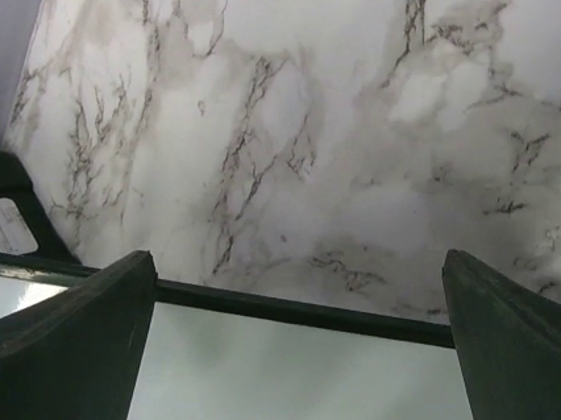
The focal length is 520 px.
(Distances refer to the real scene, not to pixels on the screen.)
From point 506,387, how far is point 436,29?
0.134m

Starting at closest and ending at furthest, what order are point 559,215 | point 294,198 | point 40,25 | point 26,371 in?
point 26,371 → point 559,215 → point 294,198 → point 40,25

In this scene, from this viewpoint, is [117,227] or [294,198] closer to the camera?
[294,198]

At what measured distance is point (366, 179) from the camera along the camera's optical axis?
22.0 centimetres

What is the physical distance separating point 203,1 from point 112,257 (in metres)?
0.196

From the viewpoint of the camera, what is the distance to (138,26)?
306 millimetres

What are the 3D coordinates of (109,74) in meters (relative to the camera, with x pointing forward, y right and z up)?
(0.335, -0.108, 0.086)

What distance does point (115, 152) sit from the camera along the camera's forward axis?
34.8cm

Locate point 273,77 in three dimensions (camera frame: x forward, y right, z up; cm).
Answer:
(24.4, -0.3, 6.3)

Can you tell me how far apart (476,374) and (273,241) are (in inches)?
6.11

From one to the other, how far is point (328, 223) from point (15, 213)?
0.943 feet

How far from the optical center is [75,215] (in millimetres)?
402

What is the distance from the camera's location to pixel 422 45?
0.191m

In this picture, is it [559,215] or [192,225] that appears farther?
[192,225]

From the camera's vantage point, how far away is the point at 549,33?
0.525ft

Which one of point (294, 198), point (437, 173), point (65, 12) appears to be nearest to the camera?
point (437, 173)

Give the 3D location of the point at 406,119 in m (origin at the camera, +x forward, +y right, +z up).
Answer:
(0.201, 0.050, 0.036)

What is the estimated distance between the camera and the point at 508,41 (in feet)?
0.555

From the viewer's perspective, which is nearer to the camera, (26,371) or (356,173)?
(26,371)

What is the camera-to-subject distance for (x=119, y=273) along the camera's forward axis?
0.124m

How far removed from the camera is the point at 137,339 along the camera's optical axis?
13.7cm

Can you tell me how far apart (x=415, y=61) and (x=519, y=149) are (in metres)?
0.052

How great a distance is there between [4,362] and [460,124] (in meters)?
0.161
